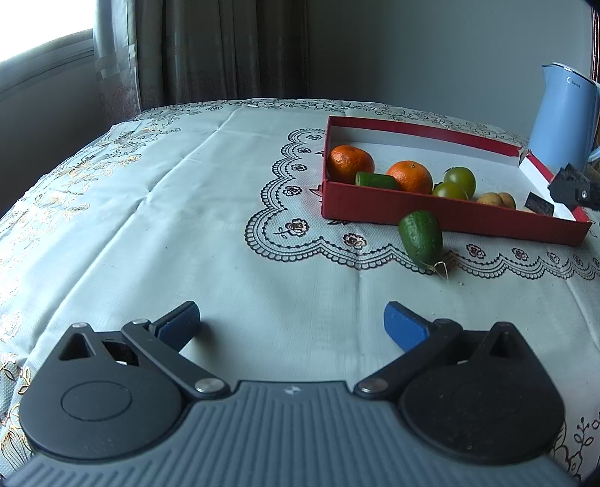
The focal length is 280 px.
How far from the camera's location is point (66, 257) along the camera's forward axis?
187mm

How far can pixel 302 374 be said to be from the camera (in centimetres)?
12.7

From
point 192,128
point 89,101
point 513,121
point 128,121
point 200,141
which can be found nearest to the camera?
point 200,141

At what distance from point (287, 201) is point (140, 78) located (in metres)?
0.623

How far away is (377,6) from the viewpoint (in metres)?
0.827

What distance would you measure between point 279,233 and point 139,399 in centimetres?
16.9

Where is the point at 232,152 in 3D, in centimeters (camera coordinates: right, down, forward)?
(-7.4, -10.7, 33.2)

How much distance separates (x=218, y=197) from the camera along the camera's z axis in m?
0.251

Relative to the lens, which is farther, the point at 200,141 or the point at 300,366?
the point at 200,141

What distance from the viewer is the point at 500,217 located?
189 mm

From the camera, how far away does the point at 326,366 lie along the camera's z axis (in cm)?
13.0

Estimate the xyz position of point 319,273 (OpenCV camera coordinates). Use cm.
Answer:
(1.7, 2.3, 18.1)

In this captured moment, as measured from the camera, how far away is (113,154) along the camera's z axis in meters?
0.360

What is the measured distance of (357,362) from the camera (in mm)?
131

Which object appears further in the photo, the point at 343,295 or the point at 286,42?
the point at 286,42

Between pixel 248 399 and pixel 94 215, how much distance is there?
267mm

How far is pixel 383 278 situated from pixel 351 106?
0.470 meters

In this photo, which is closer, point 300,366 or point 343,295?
point 300,366

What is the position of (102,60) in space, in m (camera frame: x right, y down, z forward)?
(-0.524, -0.491, 0.519)

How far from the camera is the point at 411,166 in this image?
0.222 meters

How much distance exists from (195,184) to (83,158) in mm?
293

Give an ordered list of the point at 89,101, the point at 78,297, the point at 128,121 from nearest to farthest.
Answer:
1. the point at 78,297
2. the point at 128,121
3. the point at 89,101

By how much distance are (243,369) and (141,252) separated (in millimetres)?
125
